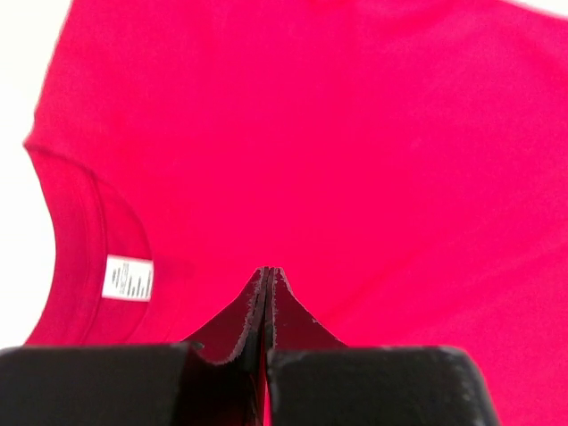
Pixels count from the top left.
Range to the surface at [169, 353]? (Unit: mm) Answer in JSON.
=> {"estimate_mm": 33}
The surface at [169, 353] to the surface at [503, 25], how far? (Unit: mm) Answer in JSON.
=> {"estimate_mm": 364}
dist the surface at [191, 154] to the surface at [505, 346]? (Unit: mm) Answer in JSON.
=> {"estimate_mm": 293}
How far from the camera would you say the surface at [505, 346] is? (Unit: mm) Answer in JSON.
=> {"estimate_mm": 284}
